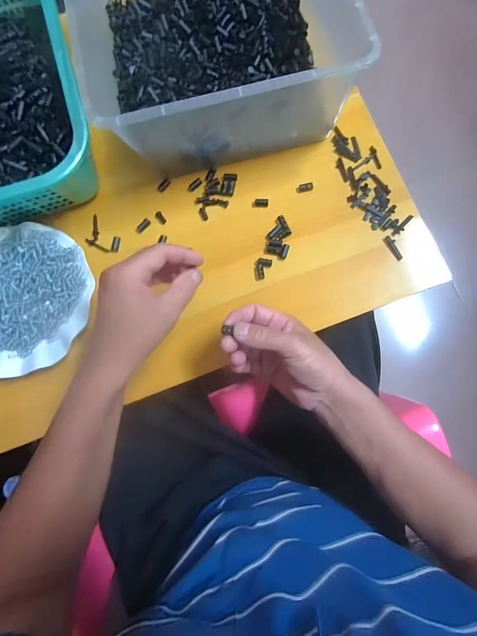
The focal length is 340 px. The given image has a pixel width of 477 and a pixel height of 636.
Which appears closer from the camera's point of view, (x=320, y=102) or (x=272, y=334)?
(x=272, y=334)

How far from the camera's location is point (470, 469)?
47.56 inches

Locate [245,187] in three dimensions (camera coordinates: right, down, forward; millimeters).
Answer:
(13, -179, 452)

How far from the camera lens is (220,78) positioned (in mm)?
439

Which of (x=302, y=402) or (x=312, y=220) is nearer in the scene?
(x=302, y=402)

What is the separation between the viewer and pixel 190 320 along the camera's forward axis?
1.439ft

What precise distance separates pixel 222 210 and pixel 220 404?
0.347 meters

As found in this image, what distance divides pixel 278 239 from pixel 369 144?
0.607ft

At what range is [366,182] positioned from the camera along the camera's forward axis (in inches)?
16.91

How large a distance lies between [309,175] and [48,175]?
1.009 feet

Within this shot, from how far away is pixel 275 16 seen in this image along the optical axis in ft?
1.419

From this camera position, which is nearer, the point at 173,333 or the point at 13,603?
the point at 13,603

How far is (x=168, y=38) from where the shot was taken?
1.399ft

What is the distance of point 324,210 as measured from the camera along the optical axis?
17.19 inches

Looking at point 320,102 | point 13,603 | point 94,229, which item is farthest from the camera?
point 94,229

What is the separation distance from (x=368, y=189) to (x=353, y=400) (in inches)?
10.95

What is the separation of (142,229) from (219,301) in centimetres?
14.1

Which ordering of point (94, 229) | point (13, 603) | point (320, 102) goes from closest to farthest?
point (13, 603) → point (320, 102) → point (94, 229)

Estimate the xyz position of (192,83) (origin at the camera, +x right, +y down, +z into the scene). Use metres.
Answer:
(-0.055, -0.301, 0.425)

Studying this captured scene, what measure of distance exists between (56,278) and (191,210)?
18.4 cm

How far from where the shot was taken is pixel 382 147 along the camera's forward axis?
0.432 metres

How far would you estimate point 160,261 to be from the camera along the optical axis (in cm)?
32.6

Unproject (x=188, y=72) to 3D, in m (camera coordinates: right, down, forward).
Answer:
(-0.060, -0.313, 0.423)
